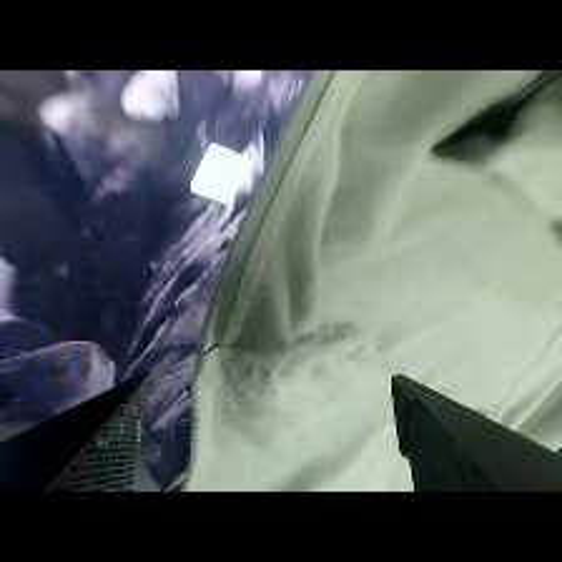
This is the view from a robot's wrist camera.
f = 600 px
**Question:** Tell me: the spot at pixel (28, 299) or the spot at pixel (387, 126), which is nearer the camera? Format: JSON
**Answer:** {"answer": "spot at pixel (28, 299)"}

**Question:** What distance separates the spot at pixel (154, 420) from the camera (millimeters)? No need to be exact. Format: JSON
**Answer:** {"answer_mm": 217}

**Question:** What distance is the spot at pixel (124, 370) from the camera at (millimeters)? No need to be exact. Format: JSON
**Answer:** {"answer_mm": 195}

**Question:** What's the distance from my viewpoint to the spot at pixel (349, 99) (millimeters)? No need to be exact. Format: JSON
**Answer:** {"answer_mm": 194}

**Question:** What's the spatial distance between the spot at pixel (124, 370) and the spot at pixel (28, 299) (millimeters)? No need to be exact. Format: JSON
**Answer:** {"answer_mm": 45}

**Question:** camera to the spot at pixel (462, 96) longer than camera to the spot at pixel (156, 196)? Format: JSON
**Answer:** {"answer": true}

